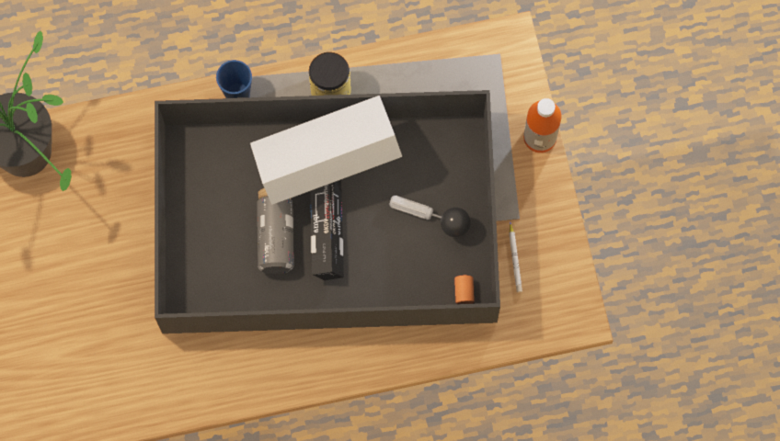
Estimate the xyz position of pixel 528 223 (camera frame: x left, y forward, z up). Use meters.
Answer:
(-0.251, 3.800, -0.006)

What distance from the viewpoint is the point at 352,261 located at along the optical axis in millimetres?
3775

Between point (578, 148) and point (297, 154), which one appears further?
point (578, 148)

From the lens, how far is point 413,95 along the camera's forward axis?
3741mm

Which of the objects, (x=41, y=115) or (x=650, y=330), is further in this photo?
(x=650, y=330)

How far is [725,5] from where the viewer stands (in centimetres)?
492.3

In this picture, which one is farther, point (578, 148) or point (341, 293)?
point (578, 148)

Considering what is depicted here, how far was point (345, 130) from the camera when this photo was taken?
12.137 ft

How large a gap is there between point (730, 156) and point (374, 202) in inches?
51.25

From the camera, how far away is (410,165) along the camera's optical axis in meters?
3.826

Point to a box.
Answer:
(326, 150)

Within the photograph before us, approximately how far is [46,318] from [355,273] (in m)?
0.560

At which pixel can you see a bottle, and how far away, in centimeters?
(542, 126), 371.6 centimeters

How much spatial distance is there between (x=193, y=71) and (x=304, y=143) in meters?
1.237

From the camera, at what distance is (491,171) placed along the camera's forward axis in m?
3.699

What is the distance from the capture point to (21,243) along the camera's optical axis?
3793 millimetres

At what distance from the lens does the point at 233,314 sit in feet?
11.900

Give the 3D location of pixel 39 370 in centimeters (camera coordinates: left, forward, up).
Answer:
(62.5, 372.6, -26.8)

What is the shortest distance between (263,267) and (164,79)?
1.263 metres
